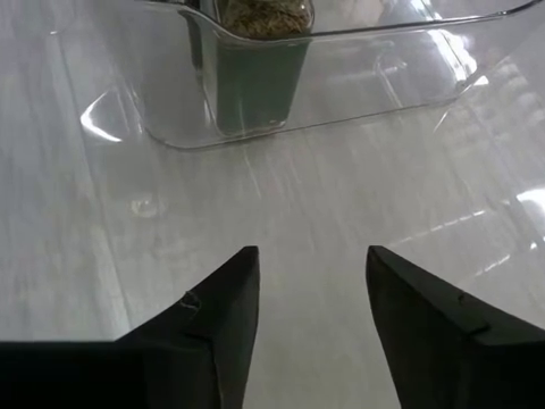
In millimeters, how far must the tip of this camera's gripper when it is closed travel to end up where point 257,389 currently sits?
97

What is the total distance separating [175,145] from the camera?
0.217m

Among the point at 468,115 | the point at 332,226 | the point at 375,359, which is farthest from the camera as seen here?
the point at 468,115

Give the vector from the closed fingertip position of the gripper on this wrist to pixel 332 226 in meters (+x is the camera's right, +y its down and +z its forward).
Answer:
(0.019, -0.006, 0.102)

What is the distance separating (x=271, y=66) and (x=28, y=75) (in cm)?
15.6

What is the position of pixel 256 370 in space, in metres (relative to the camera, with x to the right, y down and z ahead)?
(-0.008, 0.079, 0.176)

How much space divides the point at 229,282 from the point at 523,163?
0.826 feet

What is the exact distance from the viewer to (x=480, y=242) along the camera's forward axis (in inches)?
8.64

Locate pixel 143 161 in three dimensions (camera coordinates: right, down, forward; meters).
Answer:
(-0.072, -0.024, 0.210)

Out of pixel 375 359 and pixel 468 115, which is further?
pixel 468 115

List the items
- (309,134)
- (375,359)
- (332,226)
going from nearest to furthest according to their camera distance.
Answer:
(375,359) < (332,226) < (309,134)

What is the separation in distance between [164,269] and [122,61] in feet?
0.449

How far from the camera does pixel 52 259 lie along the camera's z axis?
0.603ft

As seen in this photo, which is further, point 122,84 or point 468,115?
point 468,115

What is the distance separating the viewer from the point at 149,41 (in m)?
0.244

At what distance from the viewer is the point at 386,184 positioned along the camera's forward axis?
0.741ft

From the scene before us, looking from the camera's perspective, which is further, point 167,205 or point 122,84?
point 122,84

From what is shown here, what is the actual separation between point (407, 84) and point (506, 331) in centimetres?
23.5

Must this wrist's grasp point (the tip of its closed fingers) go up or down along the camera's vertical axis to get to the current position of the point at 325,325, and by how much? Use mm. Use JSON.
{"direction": "down", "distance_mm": 44}

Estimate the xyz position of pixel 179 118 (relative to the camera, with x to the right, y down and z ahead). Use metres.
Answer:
(-0.055, -0.051, 0.224)

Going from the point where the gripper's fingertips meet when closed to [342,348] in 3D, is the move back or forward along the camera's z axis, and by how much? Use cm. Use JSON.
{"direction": "forward", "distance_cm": 7.7}

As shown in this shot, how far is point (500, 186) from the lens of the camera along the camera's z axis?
9.34 inches

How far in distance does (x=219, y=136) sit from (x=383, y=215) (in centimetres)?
10.8

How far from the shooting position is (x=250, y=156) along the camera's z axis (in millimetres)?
221

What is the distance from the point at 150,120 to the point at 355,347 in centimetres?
17.1

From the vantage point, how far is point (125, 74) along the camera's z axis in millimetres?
231

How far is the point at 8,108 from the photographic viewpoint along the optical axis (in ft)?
0.695
